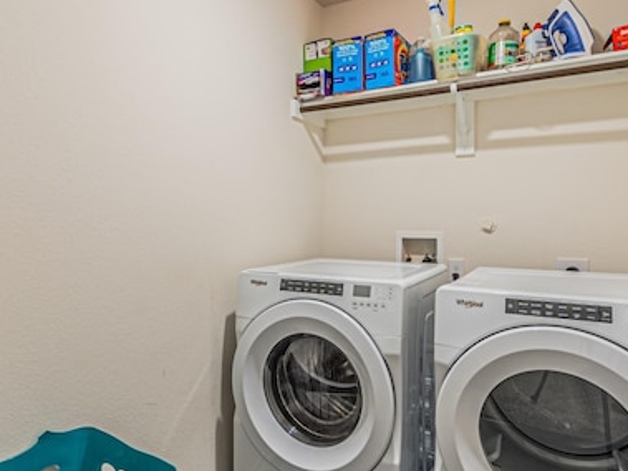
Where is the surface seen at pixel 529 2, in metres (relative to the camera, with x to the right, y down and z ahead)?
(0.95, -1.04, 2.13)

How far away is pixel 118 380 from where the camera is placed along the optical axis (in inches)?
55.5

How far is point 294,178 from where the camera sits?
2.33 meters

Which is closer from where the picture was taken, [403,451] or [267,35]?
[403,451]

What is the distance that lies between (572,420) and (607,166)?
1143mm

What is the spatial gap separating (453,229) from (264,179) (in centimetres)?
93

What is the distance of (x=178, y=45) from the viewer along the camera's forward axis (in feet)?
5.32

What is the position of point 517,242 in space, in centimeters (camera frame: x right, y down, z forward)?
(90, 3, 214)

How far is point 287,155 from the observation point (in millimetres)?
2274

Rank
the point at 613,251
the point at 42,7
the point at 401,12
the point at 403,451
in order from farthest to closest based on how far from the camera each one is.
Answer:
the point at 401,12
the point at 613,251
the point at 403,451
the point at 42,7

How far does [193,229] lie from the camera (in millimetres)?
1694

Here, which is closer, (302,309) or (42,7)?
(42,7)

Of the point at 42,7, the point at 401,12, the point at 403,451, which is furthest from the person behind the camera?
the point at 401,12

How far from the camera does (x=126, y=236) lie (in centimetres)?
144

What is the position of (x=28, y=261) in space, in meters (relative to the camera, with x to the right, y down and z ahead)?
(-0.74, 0.07, 1.17)

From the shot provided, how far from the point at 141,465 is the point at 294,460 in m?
0.58

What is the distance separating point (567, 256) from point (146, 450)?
5.98 feet

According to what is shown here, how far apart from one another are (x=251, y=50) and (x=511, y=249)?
1.45 metres

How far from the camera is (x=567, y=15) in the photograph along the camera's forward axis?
1.88 metres

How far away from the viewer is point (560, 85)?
200 cm

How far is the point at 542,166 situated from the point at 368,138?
83cm

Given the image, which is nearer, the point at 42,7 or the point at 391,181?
the point at 42,7

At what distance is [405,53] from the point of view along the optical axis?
86.1 inches
